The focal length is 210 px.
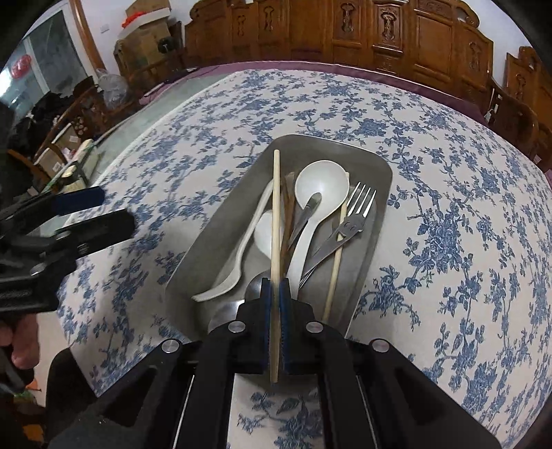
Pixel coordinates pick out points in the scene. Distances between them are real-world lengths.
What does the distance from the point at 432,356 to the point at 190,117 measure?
56.0cm

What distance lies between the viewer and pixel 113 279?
207 mm

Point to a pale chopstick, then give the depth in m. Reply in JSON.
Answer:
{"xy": [276, 214], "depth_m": 0.149}

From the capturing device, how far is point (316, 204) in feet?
0.669

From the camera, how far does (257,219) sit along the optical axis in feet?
0.672

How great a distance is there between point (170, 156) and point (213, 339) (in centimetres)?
34.3

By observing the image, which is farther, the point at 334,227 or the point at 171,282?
the point at 334,227

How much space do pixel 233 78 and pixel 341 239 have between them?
60.1cm

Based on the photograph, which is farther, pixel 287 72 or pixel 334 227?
pixel 287 72

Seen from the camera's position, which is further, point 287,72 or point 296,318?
point 287,72

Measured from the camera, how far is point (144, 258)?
0.217 meters

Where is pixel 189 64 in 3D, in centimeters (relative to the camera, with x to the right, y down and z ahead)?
(-70.7, -139.6, 124.0)

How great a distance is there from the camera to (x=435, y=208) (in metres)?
0.197

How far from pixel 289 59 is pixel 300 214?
1.256m

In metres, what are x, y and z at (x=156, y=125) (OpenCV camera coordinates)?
(-0.292, -0.267, 0.420)

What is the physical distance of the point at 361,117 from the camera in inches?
12.05

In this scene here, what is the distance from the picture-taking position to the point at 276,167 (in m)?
0.172

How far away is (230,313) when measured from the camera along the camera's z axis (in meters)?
0.168

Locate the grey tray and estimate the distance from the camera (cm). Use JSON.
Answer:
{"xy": [383, 172], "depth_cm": 17.3}
